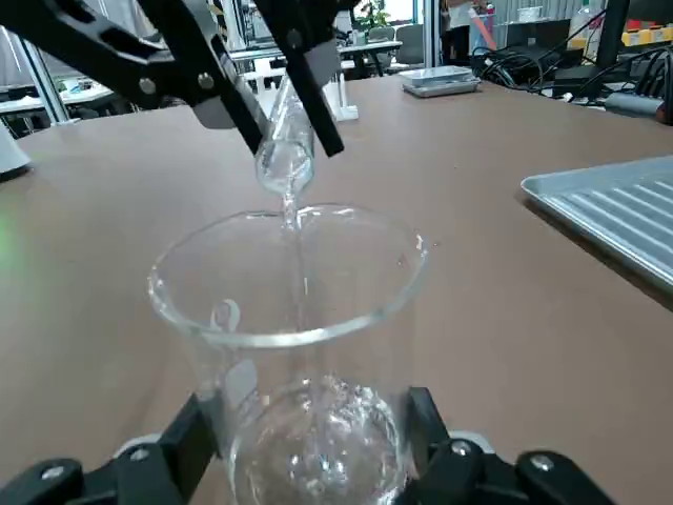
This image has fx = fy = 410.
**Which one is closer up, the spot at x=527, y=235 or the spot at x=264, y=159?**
the spot at x=264, y=159

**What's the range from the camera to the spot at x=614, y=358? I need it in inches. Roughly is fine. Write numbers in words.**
eight inches

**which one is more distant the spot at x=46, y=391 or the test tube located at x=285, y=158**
the spot at x=46, y=391

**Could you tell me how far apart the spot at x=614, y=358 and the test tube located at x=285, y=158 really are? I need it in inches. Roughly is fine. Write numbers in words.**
seven inches

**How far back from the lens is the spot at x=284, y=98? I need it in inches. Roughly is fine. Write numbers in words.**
eight inches

